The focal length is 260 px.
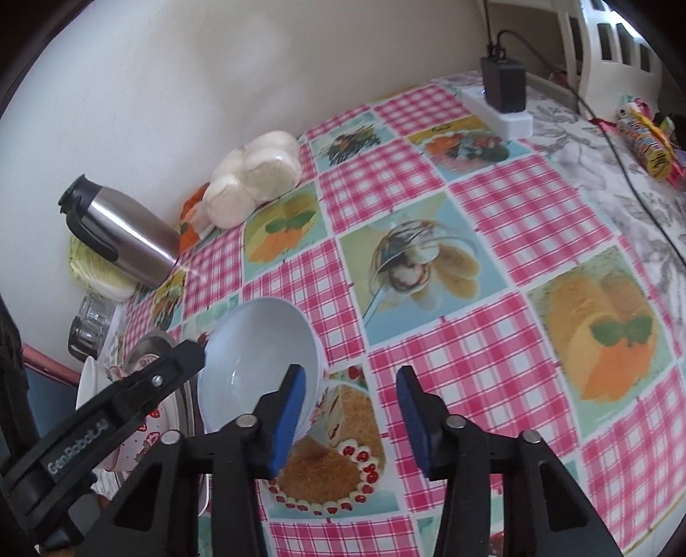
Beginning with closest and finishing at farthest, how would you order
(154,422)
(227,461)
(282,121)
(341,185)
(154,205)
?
1. (227,461)
2. (154,422)
3. (341,185)
4. (282,121)
5. (154,205)

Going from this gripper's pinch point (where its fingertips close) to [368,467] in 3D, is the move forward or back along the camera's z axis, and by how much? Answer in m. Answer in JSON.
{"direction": "forward", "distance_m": 0.027}

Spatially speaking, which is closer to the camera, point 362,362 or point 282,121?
point 362,362

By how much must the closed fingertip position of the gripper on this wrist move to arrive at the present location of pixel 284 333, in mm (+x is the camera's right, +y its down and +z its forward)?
(-47, -14, 57)

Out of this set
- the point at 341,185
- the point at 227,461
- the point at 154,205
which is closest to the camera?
the point at 227,461

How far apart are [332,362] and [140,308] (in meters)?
0.471

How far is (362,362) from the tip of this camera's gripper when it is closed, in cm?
6.5

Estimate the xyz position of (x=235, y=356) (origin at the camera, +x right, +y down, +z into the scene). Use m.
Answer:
(-0.093, 0.045, 0.201)

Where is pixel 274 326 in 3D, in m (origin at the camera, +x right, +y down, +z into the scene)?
(-0.055, 0.018, 0.191)

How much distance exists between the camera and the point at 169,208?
485mm

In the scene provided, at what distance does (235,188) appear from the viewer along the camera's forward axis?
11.75 inches

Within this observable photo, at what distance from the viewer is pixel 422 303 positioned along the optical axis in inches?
7.57

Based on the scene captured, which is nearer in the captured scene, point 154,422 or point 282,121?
point 154,422

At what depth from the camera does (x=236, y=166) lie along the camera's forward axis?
0.317m

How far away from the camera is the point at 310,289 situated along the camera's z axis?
0.797 ft

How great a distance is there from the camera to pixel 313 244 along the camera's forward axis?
266 mm

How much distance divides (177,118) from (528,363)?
624mm

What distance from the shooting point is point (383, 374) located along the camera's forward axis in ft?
0.600

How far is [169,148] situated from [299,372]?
0.553 m

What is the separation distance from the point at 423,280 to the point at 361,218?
3.79 inches

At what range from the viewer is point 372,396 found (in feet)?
0.586

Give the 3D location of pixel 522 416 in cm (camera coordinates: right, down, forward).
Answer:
(11.1, 7.3, 12.9)

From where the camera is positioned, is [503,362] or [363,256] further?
[363,256]

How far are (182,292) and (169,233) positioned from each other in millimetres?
156

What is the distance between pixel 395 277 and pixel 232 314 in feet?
0.441

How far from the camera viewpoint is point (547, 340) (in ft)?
0.461

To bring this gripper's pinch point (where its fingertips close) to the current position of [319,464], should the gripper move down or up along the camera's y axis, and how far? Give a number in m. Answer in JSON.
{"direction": "down", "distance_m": 0.086}
